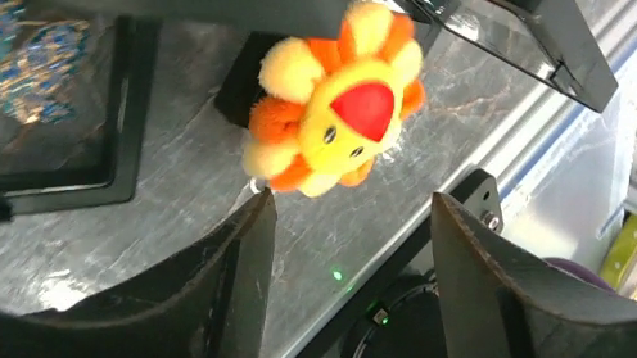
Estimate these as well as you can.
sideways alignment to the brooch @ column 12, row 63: left by 0.069 m
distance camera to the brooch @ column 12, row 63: 0.101 m
